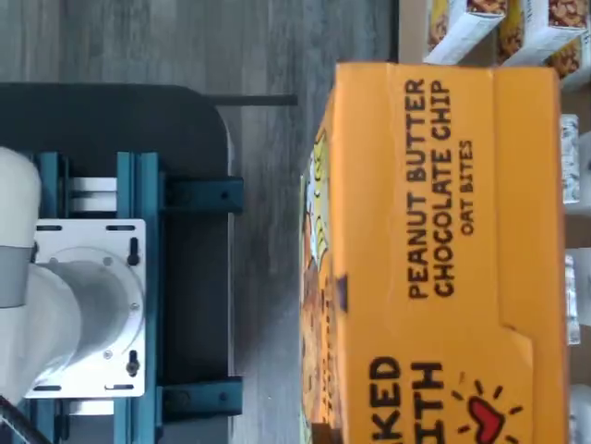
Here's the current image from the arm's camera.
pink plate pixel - pink plate not found
sensor-to-point at 150,301 distance - 62 cm
more distant: the point at 26,55 or the point at 115,95 - the point at 26,55
